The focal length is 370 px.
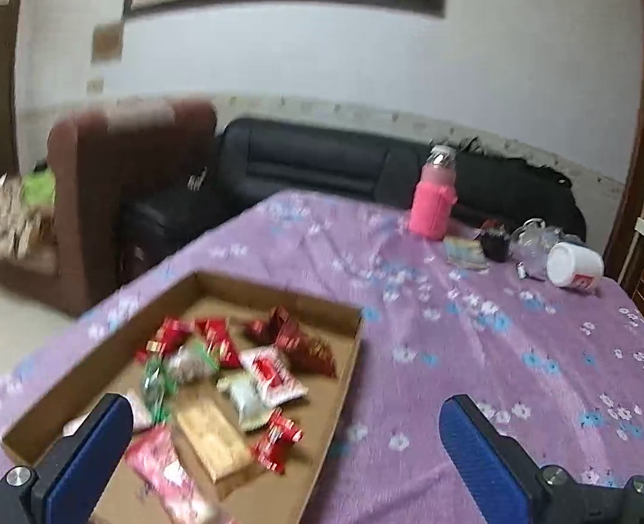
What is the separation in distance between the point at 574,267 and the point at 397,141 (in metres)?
1.22

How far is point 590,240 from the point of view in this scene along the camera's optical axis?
1.67m

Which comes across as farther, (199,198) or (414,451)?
(199,198)

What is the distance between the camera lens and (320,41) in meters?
1.65

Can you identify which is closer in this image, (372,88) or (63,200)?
(63,200)

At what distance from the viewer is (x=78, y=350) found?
29.7cm

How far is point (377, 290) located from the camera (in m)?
0.50

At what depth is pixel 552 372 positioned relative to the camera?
0.38 meters

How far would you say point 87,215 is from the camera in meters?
1.19

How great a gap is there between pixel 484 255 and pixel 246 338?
53.2cm

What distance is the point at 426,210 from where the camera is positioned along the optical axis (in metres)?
0.70

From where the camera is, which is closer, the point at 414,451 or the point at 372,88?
the point at 414,451

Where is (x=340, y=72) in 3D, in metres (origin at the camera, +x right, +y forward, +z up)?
(0.111, 1.695, 0.967)

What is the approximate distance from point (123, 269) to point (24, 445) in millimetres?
1405

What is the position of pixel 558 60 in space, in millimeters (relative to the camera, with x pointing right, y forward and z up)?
(1234, 1373, 1047)

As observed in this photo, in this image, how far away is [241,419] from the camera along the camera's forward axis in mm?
261

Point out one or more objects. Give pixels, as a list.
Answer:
- snack tray [332,401]

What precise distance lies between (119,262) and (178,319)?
126.6 centimetres
